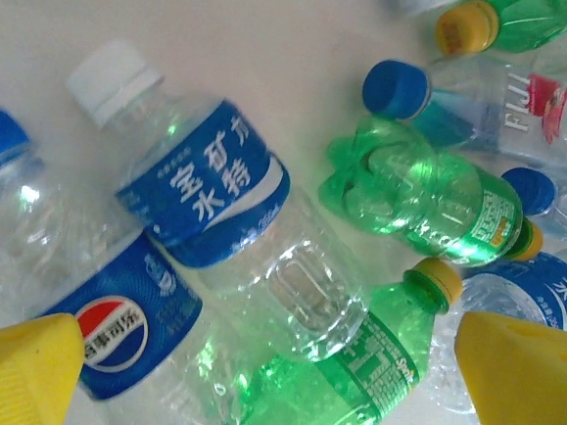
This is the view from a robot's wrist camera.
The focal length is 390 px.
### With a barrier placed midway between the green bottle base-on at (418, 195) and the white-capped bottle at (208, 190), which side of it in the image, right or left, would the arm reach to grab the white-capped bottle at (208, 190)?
Left.

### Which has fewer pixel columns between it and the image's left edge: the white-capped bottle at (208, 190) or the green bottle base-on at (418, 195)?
The white-capped bottle.

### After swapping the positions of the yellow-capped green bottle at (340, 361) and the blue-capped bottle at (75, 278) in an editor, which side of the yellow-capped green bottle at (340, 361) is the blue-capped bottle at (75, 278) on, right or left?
Right.

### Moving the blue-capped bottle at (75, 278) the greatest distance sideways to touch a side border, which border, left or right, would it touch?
Right.

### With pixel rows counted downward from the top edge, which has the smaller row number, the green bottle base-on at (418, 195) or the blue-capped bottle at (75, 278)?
The green bottle base-on.

